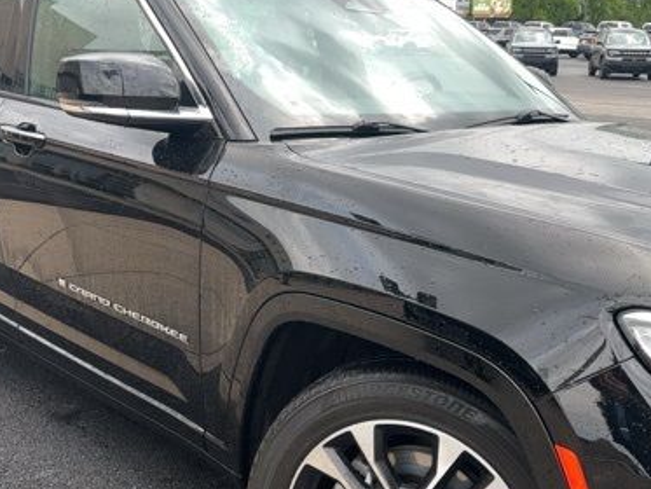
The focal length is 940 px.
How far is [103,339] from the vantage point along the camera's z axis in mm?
2978

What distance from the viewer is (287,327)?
7.57 feet

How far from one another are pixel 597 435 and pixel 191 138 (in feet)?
4.54

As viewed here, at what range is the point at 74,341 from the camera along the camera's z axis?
124 inches

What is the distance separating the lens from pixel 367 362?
217cm

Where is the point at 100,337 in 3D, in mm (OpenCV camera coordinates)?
(-715, 297, 2986)

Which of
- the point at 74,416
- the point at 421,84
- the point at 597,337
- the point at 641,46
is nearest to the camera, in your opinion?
the point at 597,337

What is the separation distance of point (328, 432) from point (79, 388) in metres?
1.43

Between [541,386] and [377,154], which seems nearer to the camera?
[541,386]

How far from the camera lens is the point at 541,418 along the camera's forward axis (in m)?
1.76

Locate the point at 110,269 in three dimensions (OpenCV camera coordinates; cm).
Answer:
(-65, 8, 286)

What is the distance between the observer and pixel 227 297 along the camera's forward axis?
242cm

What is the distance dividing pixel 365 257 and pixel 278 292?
0.28 m

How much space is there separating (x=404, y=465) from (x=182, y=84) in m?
1.21

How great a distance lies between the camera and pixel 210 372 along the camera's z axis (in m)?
2.55

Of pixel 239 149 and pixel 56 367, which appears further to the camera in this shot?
pixel 56 367

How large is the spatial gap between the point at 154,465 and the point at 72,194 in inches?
41.7

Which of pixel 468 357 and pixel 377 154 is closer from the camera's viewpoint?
pixel 468 357

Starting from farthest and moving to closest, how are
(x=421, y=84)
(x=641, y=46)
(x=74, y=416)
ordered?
(x=641, y=46) → (x=74, y=416) → (x=421, y=84)

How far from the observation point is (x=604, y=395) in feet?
5.59

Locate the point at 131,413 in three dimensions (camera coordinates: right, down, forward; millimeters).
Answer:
(-611, 532, 2950)

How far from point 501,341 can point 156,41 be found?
58.5 inches

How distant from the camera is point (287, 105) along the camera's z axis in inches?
104
